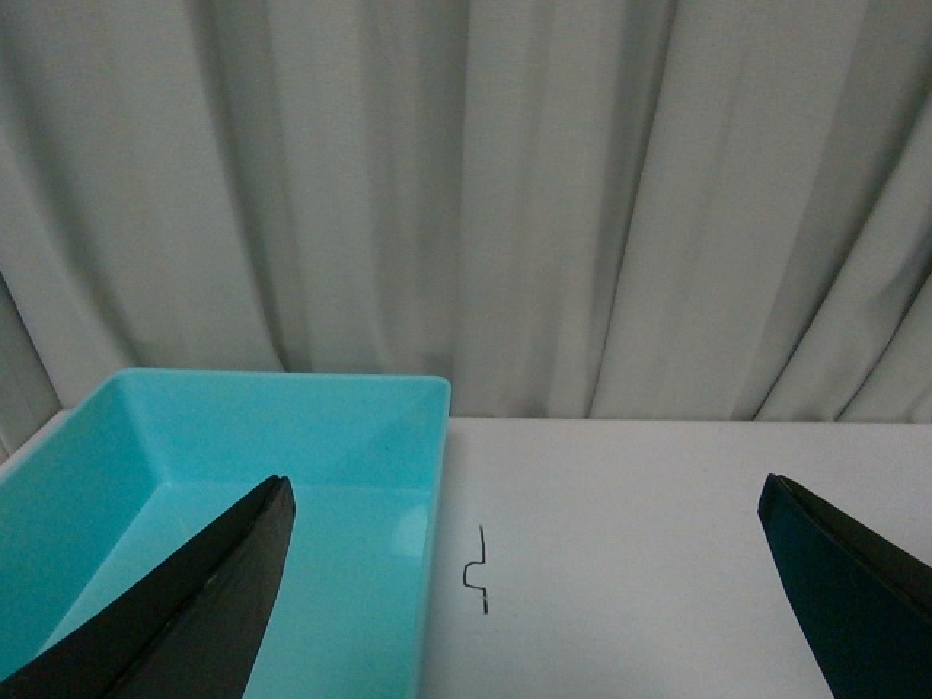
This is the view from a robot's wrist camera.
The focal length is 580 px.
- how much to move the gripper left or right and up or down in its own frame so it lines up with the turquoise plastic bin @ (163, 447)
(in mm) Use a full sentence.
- The alignment correction needed for the turquoise plastic bin @ (163, 447) in the tool frame is 239 millimetres to the left and 211 millimetres down.
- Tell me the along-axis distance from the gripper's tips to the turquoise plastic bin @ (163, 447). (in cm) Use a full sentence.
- Only counting the approach direction, the turquoise plastic bin @ (163, 447) is forward of the fingertip plane by 27.1 centimetres.
